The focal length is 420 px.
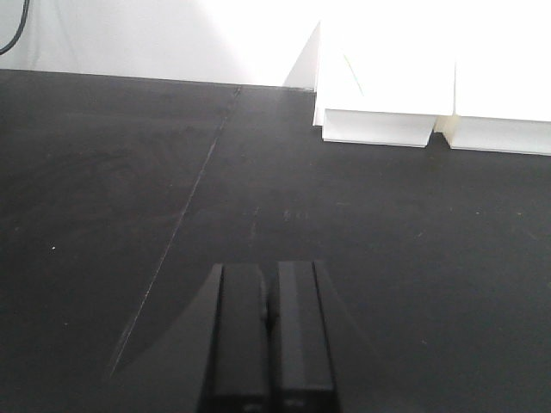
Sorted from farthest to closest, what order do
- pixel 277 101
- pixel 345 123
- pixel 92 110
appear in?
pixel 277 101 → pixel 92 110 → pixel 345 123

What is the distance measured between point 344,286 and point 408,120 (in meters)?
0.261

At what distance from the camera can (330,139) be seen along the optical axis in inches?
21.42

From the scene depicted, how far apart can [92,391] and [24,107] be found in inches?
18.62

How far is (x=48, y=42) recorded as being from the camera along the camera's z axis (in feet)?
2.378

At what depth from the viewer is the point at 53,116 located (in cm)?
58.5

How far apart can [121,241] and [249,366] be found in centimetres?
31.7

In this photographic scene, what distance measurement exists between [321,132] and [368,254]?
0.800ft

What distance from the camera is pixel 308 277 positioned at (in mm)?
104

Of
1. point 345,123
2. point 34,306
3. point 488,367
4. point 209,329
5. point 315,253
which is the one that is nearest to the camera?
point 209,329

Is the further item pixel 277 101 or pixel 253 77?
pixel 253 77

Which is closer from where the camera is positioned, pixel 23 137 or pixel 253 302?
pixel 253 302

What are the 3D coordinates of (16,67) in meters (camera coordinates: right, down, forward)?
(-0.442, -0.208, 0.745)

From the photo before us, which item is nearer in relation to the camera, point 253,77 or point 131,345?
point 131,345

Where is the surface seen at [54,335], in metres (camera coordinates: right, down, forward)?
(-0.143, 0.100, 0.284)

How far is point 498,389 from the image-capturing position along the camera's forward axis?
26.4 cm

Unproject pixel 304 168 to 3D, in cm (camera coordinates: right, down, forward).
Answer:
(4.0, -2.1, 48.7)

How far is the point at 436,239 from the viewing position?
15.21 inches

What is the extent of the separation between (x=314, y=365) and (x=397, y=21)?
64.6cm

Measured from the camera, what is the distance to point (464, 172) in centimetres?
48.7

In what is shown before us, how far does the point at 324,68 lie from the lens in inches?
20.45

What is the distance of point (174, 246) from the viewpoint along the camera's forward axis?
0.366m

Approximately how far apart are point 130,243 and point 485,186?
1.216 feet
